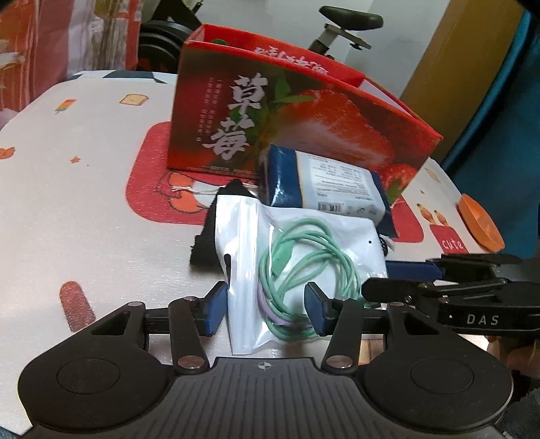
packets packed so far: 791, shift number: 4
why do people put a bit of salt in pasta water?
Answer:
it seasons the pasta while it cooks.
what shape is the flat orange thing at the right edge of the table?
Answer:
oval
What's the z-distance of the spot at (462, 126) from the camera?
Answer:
68.3 cm
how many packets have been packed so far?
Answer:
791 packets have been packed so far.
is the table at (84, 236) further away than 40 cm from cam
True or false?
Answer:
false
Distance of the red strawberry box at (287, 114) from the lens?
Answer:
20.8 cm
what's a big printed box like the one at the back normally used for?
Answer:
packing and carrying goods
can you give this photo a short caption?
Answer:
robot gripper reaching for a plastic packet
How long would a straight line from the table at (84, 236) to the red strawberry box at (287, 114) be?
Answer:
19.7 cm
